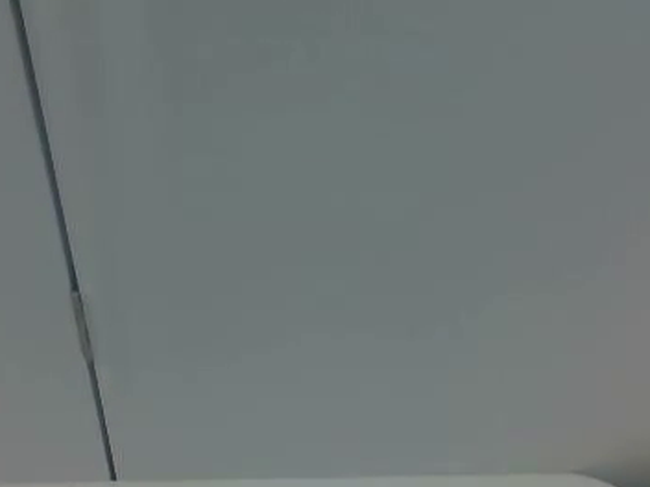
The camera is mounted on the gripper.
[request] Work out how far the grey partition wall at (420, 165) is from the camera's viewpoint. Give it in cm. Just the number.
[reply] 50.6
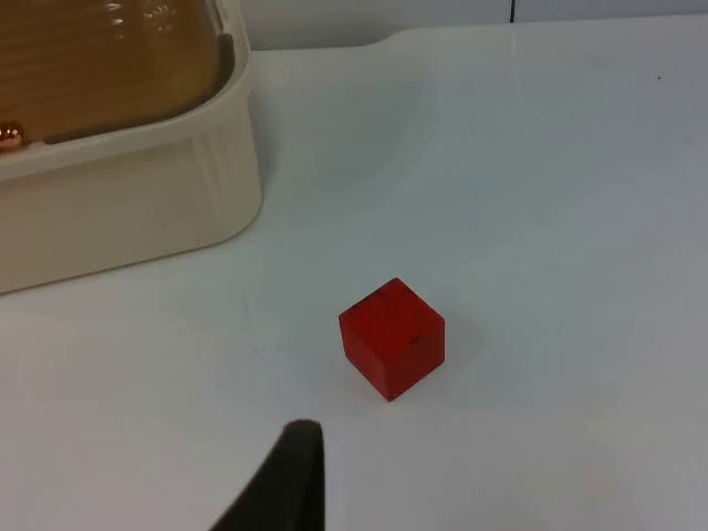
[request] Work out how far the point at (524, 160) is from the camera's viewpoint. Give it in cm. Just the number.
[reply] 57.5
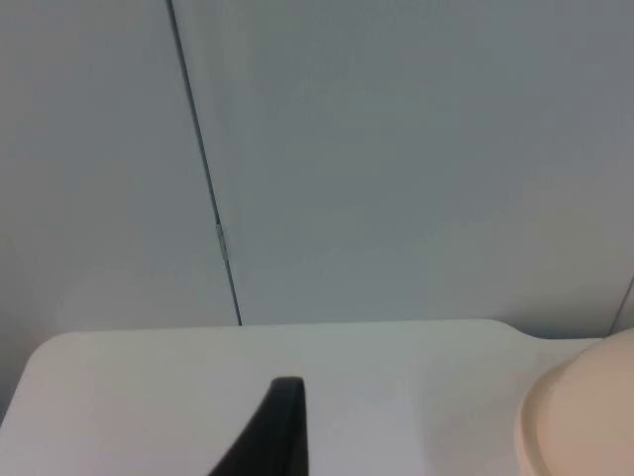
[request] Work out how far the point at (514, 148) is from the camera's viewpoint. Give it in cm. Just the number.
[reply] 49.6
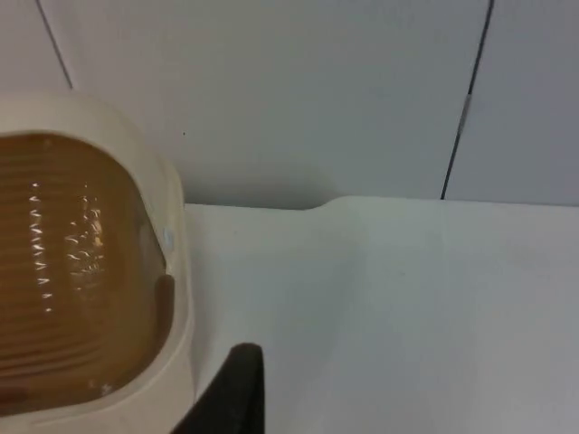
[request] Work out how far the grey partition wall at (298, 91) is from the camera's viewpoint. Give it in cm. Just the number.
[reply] 54.3
